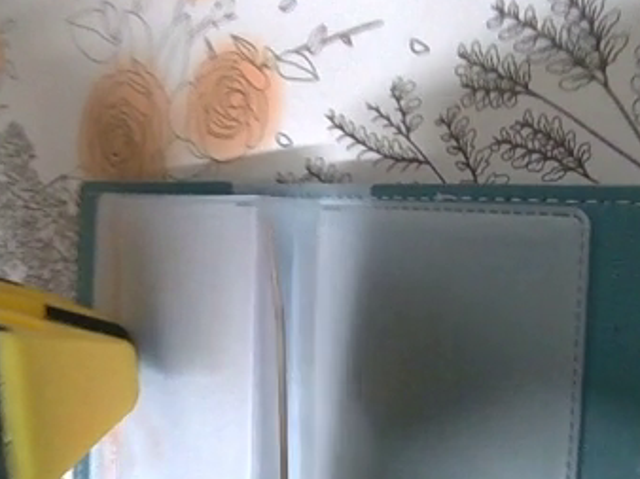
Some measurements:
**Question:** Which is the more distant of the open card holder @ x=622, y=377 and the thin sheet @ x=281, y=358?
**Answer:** thin sheet

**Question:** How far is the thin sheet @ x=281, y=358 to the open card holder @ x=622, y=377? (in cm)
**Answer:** 6.5

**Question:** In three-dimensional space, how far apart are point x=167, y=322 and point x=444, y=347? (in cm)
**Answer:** 7.4

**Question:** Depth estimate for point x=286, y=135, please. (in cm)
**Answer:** 16.7

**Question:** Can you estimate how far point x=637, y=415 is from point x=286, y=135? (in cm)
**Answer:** 9.2

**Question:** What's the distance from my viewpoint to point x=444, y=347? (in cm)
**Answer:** 13.1

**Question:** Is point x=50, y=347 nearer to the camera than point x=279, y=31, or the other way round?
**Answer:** point x=50, y=347

